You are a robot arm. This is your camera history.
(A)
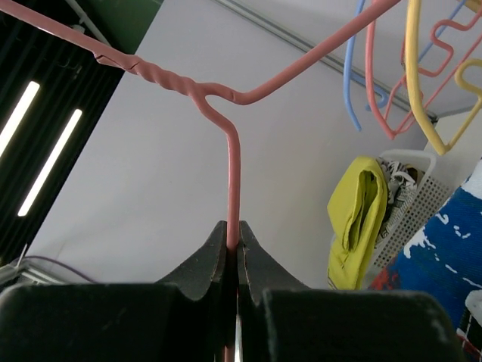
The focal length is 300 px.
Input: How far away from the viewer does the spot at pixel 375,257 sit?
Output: In camera coordinates, the spot at pixel 375,257 has a depth of 0.69 metres.
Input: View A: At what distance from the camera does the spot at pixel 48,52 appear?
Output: The spot at pixel 48,52 is at a depth of 2.17 metres.
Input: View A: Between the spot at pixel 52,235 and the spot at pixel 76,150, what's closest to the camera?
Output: Comparing the spot at pixel 52,235 and the spot at pixel 76,150, the smaller distance from the camera belongs to the spot at pixel 52,235.
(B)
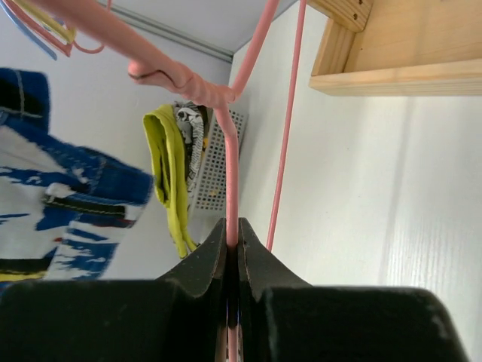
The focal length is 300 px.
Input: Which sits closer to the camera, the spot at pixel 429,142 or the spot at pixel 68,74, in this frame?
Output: Between the spot at pixel 429,142 and the spot at pixel 68,74, the one that comes first in depth is the spot at pixel 429,142.
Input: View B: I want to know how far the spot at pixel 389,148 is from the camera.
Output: By my estimate, the spot at pixel 389,148 is 0.36 metres from the camera.
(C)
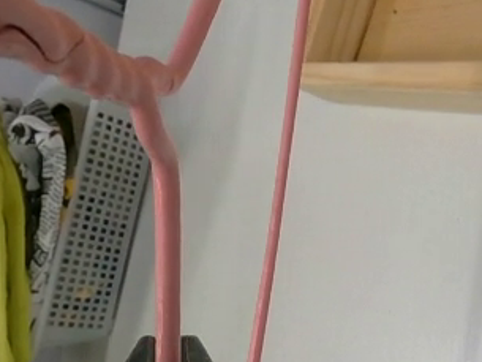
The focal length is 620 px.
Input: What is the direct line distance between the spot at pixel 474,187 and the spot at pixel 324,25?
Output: A straight line from the spot at pixel 474,187 to the spot at pixel 324,25 would be 0.17 metres long.
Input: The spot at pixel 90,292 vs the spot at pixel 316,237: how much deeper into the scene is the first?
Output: The spot at pixel 90,292 is more remote from the camera than the spot at pixel 316,237 by 0.21 metres.
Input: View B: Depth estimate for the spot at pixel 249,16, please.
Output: Measured from the camera, the spot at pixel 249,16 is 0.77 metres away.
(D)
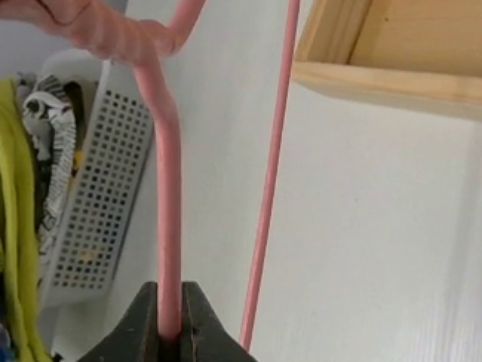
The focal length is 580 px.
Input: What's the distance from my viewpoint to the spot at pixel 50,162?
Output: The distance from the camera to the spot at pixel 50,162 is 0.64 metres.
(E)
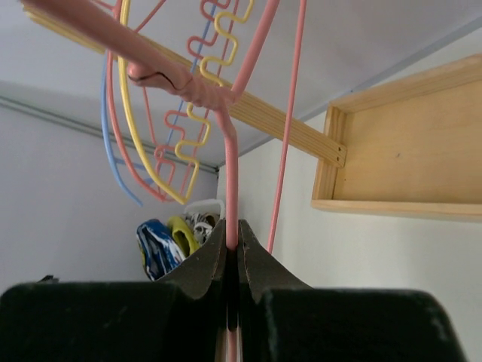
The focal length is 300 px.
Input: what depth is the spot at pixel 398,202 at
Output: The distance from the camera to the spot at pixel 398,202 is 0.46 metres.
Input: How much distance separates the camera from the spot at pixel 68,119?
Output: By my estimate, the spot at pixel 68,119 is 0.89 metres from the camera.
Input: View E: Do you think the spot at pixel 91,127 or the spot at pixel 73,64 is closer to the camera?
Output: Comparing the spot at pixel 91,127 and the spot at pixel 73,64, the smaller distance from the camera belongs to the spot at pixel 73,64.
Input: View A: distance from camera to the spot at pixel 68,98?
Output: The estimated depth of the spot at pixel 68,98 from the camera is 2.65 metres.
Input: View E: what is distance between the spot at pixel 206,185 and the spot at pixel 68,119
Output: As the crow flies, the spot at pixel 206,185 to the spot at pixel 68,119 is 0.51 metres.
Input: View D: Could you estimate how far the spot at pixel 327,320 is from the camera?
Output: The distance between the lens and the spot at pixel 327,320 is 0.46 metres.
